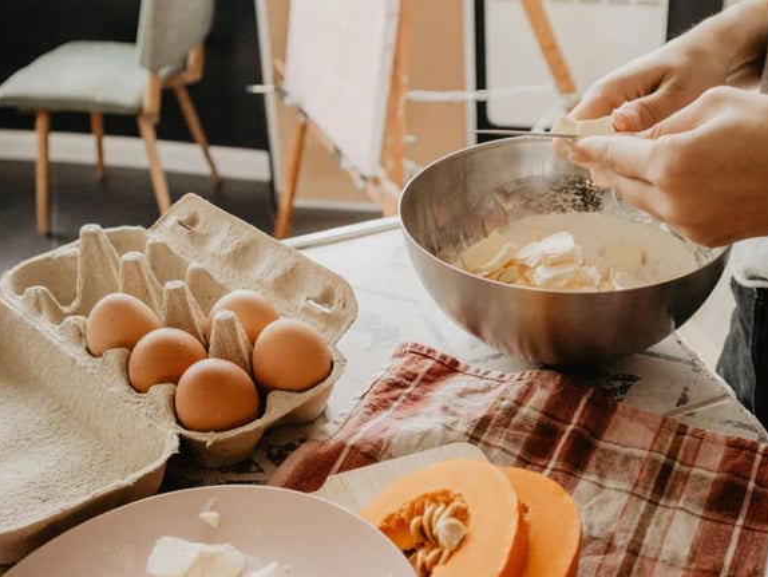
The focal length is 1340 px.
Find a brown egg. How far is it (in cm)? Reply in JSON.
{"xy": [216, 396], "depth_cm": 81.7}
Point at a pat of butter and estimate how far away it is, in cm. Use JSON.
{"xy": [584, 126], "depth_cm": 90.3}
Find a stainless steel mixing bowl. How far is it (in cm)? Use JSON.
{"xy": [533, 311], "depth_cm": 85.7}
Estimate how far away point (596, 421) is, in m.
0.877
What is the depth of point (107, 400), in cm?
82.6
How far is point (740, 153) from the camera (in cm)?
76.6
